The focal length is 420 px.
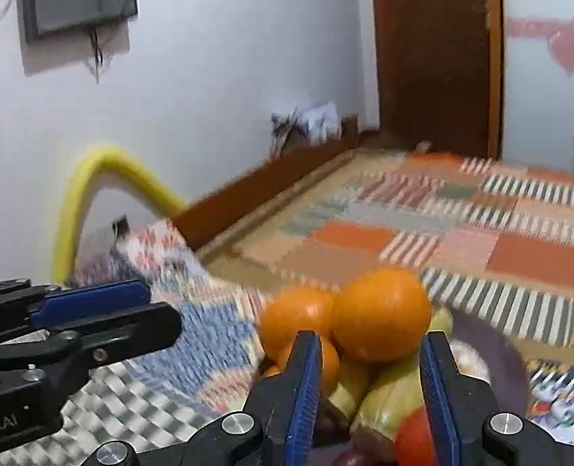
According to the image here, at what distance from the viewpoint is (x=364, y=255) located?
2.725 feet

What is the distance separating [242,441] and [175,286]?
428 mm

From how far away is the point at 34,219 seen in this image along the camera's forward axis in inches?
45.45

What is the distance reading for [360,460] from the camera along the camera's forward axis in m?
0.213

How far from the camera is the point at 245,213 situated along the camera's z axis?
1.059 metres

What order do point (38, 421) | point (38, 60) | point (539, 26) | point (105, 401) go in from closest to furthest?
point (38, 421) → point (105, 401) → point (38, 60) → point (539, 26)

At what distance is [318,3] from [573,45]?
1434 mm

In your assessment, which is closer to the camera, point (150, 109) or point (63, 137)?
point (63, 137)

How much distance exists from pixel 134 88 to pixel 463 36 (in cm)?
198.5

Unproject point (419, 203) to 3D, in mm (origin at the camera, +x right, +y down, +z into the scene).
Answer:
(328, -75, 1010)

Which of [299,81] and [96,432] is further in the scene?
[299,81]

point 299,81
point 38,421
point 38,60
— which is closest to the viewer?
point 38,421

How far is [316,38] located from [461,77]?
96.1 centimetres

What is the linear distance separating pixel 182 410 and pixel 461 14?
2681 mm

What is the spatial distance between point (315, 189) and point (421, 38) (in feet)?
6.089

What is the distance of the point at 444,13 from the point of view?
2.267 meters

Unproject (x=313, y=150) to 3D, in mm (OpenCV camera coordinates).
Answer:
(77, -255, 1274)

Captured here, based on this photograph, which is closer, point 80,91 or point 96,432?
point 96,432

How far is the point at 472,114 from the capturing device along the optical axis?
95.88 inches

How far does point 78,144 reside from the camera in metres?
1.249

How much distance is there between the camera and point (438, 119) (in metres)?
2.605

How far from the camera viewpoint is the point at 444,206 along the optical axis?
98.0 centimetres

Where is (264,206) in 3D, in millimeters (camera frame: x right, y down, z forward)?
(-60, -70, 1108)
